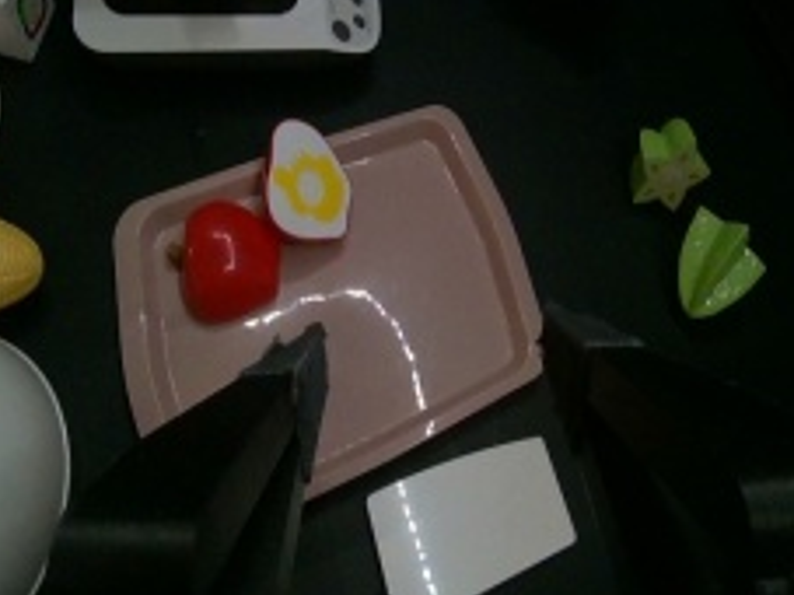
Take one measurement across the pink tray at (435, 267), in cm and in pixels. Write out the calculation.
Actual size ≈ 22.4 cm
Edges: (128, 381), (520, 250)
Size in pixels = √((520 - 128)² + (381 - 250)²) = 413 px
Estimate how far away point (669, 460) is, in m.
0.088
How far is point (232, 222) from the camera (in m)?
0.293
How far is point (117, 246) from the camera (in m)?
0.291
